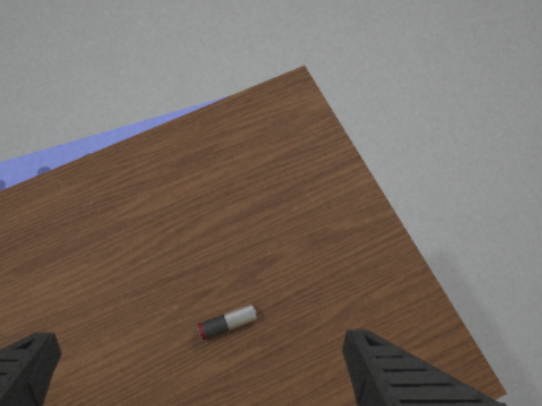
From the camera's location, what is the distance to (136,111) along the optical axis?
1.409 metres

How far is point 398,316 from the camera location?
1.155ft

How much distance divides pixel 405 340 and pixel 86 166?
33.9 centimetres

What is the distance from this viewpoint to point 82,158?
0.376m

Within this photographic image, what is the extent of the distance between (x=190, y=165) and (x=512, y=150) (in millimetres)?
1424

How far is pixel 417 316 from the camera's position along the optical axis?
35.4 centimetres

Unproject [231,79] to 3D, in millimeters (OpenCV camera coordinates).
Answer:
(-157, -466, 1480)

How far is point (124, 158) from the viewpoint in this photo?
0.380 metres

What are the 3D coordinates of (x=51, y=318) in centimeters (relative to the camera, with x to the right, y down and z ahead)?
(-19.7, 10.3, 32.6)

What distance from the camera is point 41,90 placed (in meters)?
1.408

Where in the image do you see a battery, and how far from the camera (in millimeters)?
(226, 321), 324 millimeters

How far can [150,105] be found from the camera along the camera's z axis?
1421 millimetres

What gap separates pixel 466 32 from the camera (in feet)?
5.319
